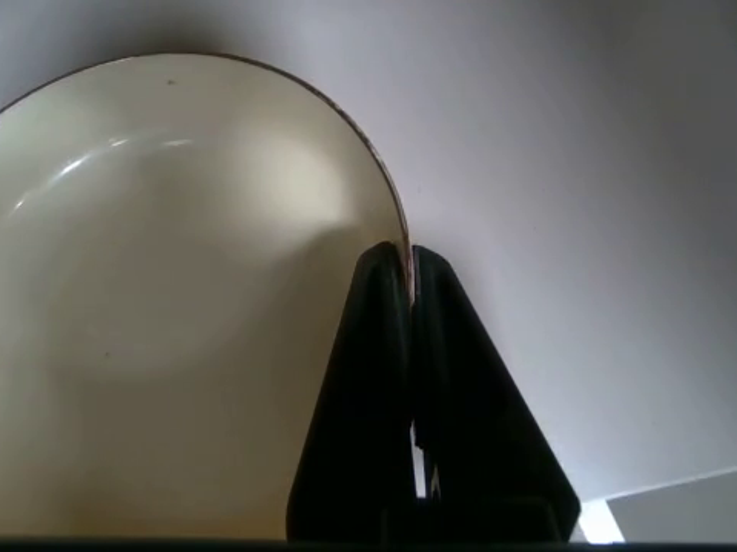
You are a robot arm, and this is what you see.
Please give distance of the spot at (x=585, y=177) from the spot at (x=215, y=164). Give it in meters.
0.114 m
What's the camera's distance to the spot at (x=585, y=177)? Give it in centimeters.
14.8 cm
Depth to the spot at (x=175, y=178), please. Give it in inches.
6.4 in
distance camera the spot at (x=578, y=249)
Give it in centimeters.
14.6 cm
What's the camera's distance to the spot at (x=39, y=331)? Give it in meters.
0.161 m
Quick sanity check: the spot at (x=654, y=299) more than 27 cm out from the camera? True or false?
false
